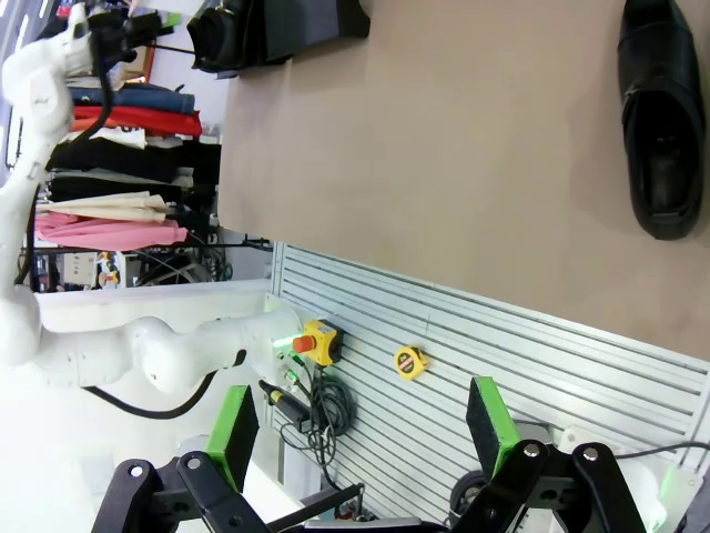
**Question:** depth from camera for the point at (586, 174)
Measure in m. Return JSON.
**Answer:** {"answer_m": 0.37}

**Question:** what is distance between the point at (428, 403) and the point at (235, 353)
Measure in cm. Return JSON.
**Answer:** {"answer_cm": 43}

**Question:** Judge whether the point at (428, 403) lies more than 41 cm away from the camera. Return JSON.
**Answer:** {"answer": true}

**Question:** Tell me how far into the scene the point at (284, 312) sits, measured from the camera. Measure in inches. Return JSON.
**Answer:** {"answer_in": 39}

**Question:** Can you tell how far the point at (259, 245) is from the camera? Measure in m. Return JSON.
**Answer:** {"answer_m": 2.33}

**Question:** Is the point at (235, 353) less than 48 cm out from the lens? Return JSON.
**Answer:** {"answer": false}

